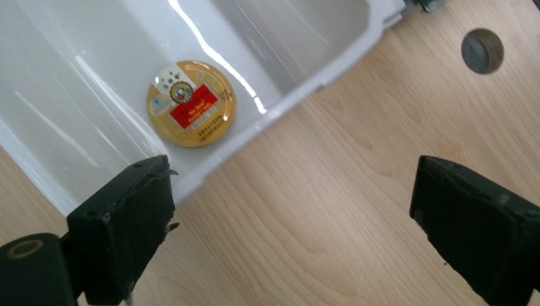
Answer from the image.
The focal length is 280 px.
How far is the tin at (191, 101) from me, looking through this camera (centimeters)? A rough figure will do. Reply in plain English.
From the viewpoint of this photo, the tin at (191, 101) is 22 cm away.
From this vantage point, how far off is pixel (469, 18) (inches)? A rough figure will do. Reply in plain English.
From the viewpoint of this photo, pixel (469, 18) is 11 in away.
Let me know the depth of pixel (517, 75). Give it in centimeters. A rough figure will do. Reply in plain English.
Pixel (517, 75) sits 29 cm from the camera.
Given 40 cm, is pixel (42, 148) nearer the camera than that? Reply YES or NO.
YES
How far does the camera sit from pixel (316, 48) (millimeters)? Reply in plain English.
The range from the camera to pixel (316, 48) is 264 mm.
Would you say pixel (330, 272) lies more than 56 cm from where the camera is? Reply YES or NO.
NO
